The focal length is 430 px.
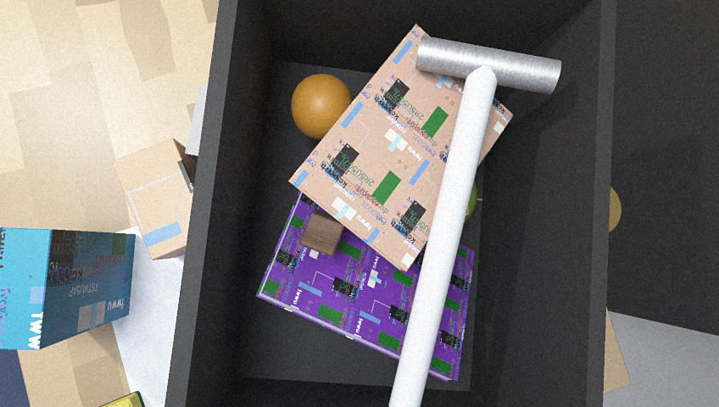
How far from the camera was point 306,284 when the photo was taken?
370mm

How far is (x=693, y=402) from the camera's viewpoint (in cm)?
129.1

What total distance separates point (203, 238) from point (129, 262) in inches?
9.68

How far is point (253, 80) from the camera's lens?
0.41 metres

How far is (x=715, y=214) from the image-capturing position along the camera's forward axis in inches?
22.75

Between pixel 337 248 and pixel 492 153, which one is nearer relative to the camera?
pixel 337 248

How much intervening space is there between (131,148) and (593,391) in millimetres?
513

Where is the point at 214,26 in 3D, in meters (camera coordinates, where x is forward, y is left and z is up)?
(0.526, 0.177, 0.215)

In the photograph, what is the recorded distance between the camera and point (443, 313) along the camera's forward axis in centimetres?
43.8

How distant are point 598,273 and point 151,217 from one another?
395 mm

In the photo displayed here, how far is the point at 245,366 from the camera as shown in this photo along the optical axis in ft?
1.61

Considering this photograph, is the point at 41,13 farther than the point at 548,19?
Yes

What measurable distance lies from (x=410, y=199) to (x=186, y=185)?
0.23m

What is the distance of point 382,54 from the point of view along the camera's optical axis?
1.590 ft

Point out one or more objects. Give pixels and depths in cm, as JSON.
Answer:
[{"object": "book", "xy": [392, 154], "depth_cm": 35.8}, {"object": "hammer", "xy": [457, 186], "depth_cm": 34.0}, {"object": "box", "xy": [159, 195], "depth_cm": 42.6}]

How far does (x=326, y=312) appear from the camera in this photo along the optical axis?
0.37 meters

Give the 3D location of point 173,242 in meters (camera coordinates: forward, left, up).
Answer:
(0.423, 0.182, -0.039)

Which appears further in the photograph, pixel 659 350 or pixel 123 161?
pixel 659 350
